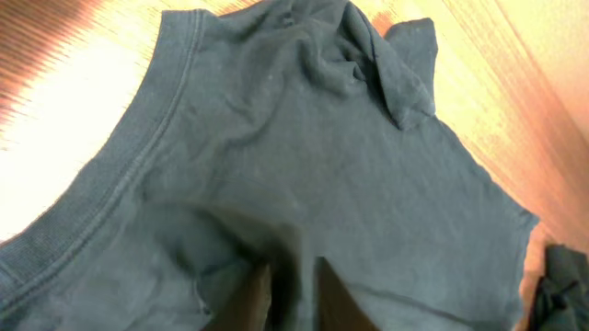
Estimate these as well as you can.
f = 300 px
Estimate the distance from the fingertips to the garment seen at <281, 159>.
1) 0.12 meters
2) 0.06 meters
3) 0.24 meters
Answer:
1
